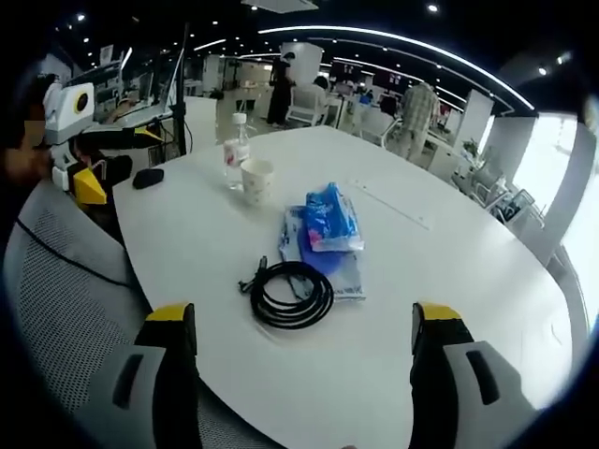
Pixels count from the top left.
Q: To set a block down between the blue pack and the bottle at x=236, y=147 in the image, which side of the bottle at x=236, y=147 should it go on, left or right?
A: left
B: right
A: B
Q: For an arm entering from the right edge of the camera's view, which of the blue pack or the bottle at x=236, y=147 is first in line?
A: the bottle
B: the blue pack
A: B
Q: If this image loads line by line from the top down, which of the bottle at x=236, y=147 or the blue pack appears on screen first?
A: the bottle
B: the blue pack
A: A
